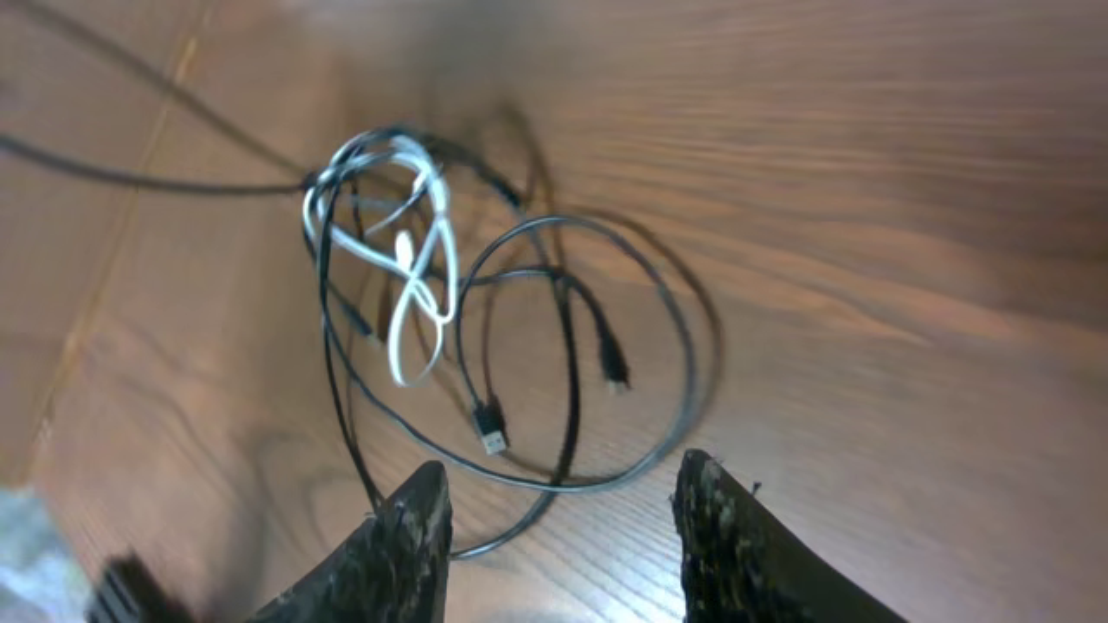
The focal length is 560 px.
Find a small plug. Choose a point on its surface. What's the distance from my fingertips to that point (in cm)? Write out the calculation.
Where the fingertips would meet: pixel (547, 515), depth ≈ 9.5 cm
Small plug: pixel (487, 412), depth ≈ 36.3 cm
Ahead = object depth − fingertip depth = 36.3 − 9.5 = 26.8 cm
Right of the fingertips ≈ -3.9 cm
Down from the fingertips ≈ 3.2 cm
Total distance = √(ahead² + right² + down²) = √(26.8² + (-3.9)² + 3.2²) = 27.3 cm
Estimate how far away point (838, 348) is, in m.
0.262
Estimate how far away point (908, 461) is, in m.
0.237
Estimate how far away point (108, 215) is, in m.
0.795
